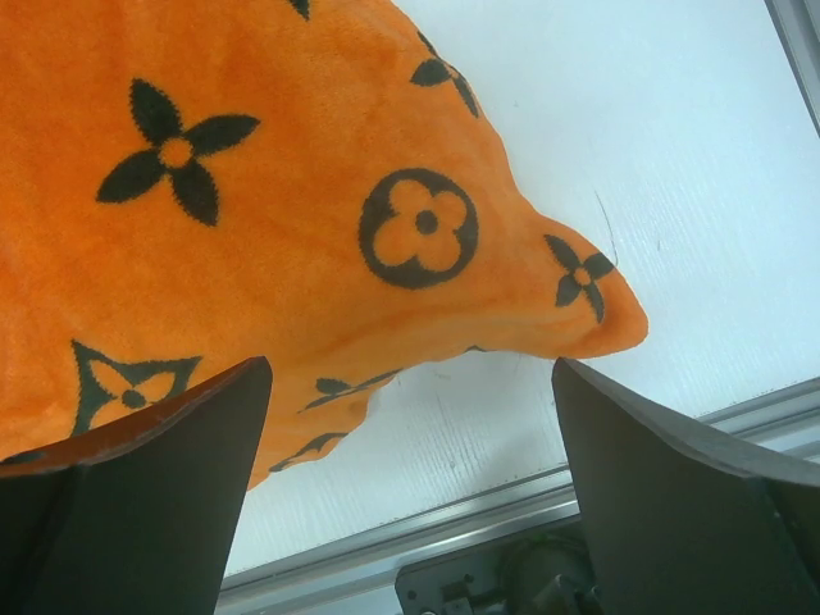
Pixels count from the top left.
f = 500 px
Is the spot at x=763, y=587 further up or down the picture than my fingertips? Down
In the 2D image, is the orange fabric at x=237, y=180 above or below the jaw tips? Above
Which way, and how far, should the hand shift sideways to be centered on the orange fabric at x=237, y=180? Left 0.066 meters
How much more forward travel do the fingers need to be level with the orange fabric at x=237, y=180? ~0.078 meters
